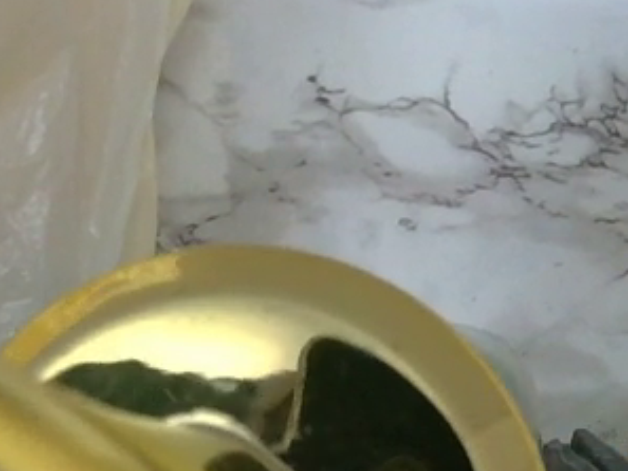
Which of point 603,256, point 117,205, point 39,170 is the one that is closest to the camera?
point 39,170

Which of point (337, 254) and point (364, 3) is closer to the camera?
point (337, 254)

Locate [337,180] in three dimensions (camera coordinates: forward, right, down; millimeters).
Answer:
(325, 10, -21)

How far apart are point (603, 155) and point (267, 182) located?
0.130 metres

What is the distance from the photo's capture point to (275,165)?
33.0 cm

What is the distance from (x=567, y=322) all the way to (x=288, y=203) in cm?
11.5

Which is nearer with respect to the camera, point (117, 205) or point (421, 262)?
point (117, 205)

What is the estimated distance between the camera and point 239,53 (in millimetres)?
345

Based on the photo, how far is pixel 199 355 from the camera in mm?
115

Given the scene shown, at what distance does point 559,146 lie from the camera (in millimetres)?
317

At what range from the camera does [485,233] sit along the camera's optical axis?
1.023 feet

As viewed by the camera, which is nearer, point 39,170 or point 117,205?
point 39,170

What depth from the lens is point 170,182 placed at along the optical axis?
335 millimetres

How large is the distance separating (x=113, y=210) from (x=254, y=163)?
111 millimetres

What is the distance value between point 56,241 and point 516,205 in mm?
175

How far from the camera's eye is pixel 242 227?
0.325 m

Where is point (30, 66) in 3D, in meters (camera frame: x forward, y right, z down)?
(0.193, -0.061, -0.036)

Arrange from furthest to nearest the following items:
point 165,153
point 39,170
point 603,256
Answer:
point 165,153, point 603,256, point 39,170

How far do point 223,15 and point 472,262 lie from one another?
0.466ft

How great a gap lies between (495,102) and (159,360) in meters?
0.240

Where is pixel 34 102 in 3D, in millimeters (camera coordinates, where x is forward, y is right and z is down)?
(196, -61, -29)

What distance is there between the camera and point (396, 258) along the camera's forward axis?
0.313 metres

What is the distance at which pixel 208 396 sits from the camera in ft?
0.377
